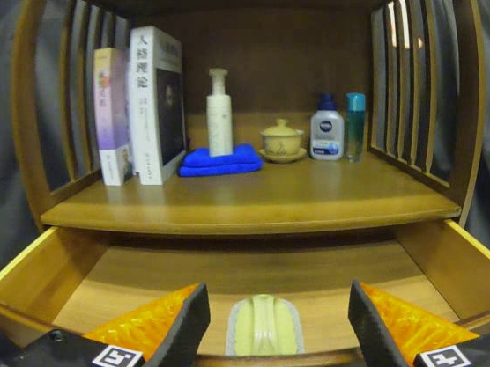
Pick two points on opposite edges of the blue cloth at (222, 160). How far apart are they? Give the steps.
True size ≈ 12.3 cm
Opposite edges: (181, 164), (258, 157)
Apparent size = sqrt((258 - 181)^2 + (164 - 157)^2) = 77 px
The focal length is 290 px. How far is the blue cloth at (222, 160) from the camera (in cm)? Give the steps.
Depth = focal length * true size / apparent size = 290 * 12.3 / 77 = 46.3 cm
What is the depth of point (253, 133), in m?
0.598
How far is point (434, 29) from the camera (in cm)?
32.0
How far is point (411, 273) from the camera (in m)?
0.344
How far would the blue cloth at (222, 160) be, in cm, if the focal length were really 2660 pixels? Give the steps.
Depth = focal length * true size / apparent size = 2660 * 12.3 / 77 = 424.9 cm
